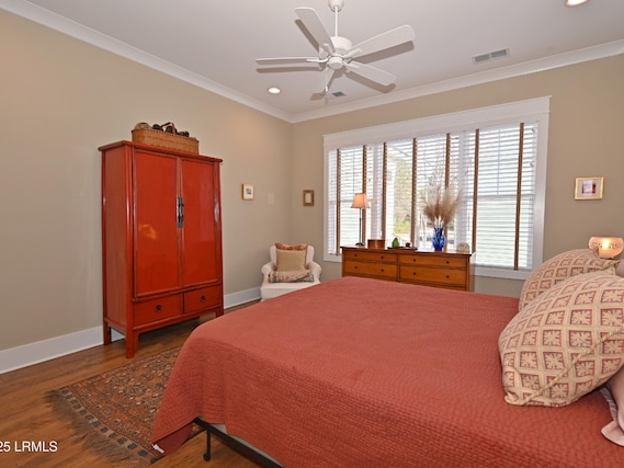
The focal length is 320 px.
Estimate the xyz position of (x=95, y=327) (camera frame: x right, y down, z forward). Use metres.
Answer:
(-2.06, 0.89, 3.13)

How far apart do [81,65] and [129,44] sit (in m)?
0.50

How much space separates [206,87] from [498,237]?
12.8 ft

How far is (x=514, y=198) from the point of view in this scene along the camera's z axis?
11.4 ft

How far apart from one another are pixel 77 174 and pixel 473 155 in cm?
412

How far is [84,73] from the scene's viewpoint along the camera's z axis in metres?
2.99

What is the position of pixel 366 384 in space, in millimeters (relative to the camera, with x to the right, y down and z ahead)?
(180, 489, 1038)

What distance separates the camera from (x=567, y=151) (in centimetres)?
321

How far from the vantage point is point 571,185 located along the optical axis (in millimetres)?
3196

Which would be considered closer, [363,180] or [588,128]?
[588,128]

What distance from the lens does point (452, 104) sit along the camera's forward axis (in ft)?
12.6

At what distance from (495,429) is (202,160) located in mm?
3347

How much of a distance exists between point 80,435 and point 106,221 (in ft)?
6.13

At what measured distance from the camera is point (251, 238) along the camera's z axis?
4.68m

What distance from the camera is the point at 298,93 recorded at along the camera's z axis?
426cm

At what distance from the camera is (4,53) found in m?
2.56

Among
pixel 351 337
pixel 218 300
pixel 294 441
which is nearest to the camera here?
pixel 294 441

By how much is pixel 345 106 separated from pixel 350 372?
421 cm

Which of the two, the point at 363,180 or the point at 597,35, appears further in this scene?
the point at 363,180

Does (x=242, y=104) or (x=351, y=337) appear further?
(x=242, y=104)

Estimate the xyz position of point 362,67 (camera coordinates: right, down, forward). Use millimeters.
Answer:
(388, -1272, 2435)

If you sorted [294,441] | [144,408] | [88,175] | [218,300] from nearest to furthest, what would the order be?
[294,441] → [144,408] → [88,175] → [218,300]

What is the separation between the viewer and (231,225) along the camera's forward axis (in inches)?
173
